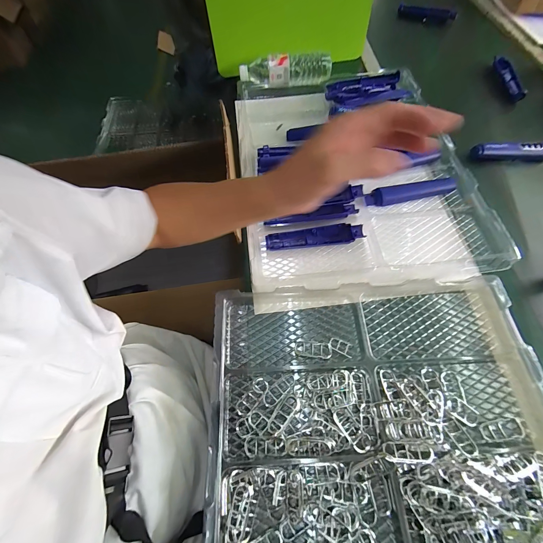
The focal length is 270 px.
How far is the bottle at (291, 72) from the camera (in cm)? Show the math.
Opposite edges: (239, 74), (332, 67)
Real size ≈ 23.0 cm
Size in the image = √((332 − 239)² + (74 − 67)²) = 93 px
Distance = focal length × real size / size in the image = 270 × 23.0 / 93 = 66.8 cm
